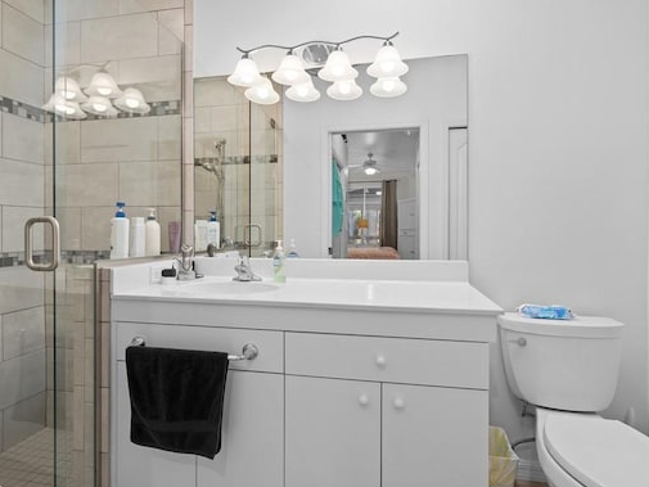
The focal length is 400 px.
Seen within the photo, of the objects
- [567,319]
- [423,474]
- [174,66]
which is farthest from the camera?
[174,66]

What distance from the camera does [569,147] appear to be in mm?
1635

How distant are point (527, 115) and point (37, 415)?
2.12 metres

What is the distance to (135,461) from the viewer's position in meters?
1.41

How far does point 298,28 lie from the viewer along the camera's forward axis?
1853 mm

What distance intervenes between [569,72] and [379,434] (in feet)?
5.18

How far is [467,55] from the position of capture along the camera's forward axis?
5.56ft

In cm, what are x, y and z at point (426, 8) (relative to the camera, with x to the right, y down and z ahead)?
(44, -103, 173)

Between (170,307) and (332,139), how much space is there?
987 mm

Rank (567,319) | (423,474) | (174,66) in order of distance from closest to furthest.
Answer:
1. (423,474)
2. (567,319)
3. (174,66)

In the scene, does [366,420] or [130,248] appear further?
[130,248]

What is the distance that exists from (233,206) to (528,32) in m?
1.50

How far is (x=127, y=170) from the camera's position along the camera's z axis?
172cm

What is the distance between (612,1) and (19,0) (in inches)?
88.1

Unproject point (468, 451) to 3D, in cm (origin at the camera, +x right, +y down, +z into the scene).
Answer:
(42, 60, 118)

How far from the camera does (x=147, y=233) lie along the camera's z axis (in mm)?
1759

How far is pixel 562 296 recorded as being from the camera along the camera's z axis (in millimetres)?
1662

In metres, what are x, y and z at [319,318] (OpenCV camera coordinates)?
(-0.02, 0.23, 1.25)

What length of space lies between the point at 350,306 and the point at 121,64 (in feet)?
4.70

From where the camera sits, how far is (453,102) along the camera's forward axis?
67.1 inches

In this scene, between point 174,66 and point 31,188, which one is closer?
point 31,188

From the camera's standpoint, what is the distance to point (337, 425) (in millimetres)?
1254
